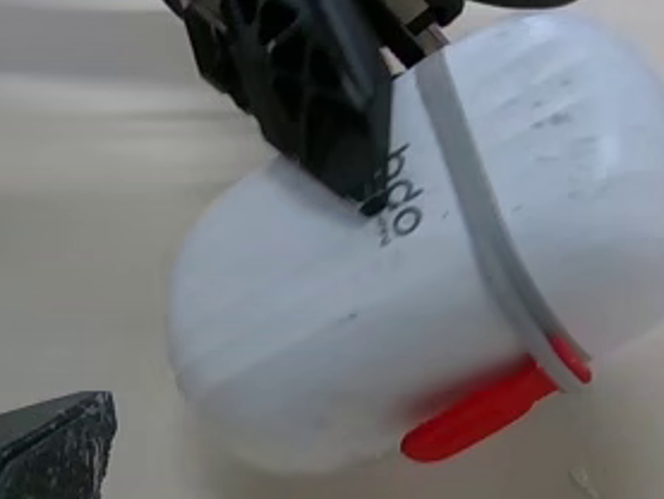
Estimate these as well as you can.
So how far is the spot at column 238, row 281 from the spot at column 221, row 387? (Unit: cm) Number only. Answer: 2.1
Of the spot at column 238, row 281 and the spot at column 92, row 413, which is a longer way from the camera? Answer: spot at column 238, row 281
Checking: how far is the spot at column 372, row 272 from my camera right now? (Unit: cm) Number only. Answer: 17.0
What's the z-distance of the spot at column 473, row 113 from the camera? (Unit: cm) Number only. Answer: 17.3
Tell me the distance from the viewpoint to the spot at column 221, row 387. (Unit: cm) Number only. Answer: 17.7
